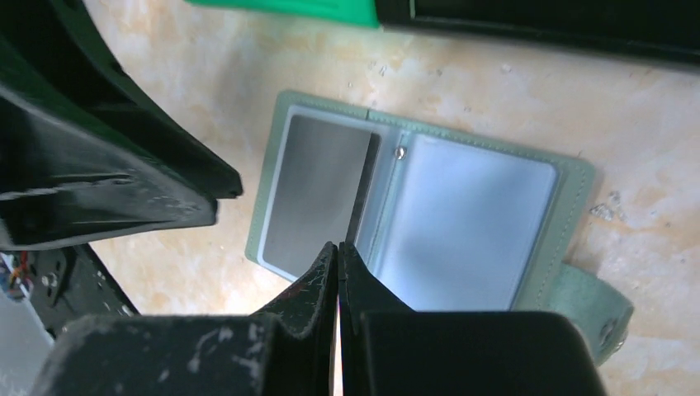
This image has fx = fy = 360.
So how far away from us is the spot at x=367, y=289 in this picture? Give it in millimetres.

93 mm

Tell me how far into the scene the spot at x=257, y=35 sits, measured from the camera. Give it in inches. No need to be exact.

8 in

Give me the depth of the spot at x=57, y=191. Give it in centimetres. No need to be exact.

14 cm

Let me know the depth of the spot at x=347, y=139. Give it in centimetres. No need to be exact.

19 cm

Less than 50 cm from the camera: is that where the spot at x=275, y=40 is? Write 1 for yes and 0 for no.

1

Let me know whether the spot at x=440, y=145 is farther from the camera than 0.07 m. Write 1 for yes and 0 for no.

1

